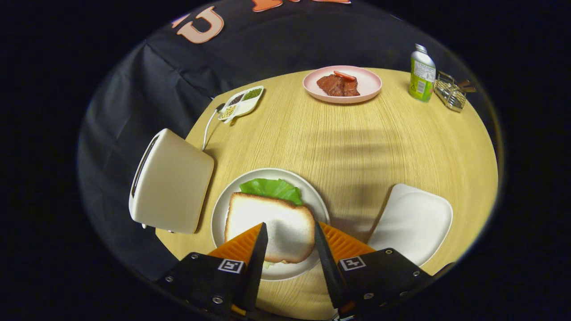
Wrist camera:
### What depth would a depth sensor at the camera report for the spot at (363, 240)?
Approximately 160 millimeters.

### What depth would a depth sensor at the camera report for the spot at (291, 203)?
Approximately 184 millimeters.

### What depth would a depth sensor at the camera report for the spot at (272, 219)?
Approximately 175 millimeters.

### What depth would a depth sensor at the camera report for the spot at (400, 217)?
Approximately 143 millimeters.

